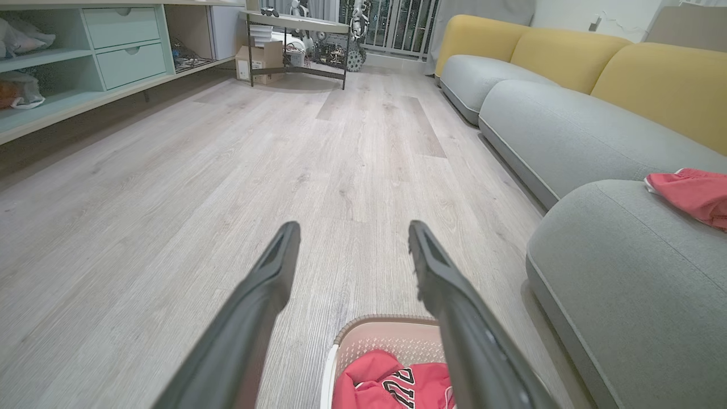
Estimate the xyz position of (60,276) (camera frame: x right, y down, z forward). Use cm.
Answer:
(-70.8, 19.2, 61.5)

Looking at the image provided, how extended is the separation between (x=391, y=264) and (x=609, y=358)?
0.479 meters

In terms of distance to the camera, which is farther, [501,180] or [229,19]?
[229,19]

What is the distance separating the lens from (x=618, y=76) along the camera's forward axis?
4.852 ft

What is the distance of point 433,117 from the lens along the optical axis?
202.8 cm

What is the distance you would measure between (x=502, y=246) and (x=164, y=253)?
99.2 centimetres

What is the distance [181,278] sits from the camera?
2.155ft

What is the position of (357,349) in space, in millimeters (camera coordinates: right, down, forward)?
(-6, 258, 459)

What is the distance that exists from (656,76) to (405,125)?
1275mm

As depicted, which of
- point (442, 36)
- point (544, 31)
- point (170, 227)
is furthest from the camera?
point (442, 36)

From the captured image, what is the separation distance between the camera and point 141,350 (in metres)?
0.512

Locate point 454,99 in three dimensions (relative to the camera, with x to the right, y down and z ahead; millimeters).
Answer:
(765, -783, 2262)

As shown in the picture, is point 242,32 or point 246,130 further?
point 242,32

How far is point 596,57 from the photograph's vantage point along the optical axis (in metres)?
1.643

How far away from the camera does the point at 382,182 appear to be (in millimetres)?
1149

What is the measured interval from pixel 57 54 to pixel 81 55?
0.073 m

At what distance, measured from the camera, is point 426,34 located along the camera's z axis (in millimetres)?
3609

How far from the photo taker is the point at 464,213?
1039mm

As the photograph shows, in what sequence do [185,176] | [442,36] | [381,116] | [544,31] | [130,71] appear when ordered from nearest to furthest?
1. [185,176]
2. [130,71]
3. [381,116]
4. [544,31]
5. [442,36]

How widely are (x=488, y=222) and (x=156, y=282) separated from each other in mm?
1021

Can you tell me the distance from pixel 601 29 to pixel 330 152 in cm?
236.6

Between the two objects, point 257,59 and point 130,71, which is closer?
point 130,71

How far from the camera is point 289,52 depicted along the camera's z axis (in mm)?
2620
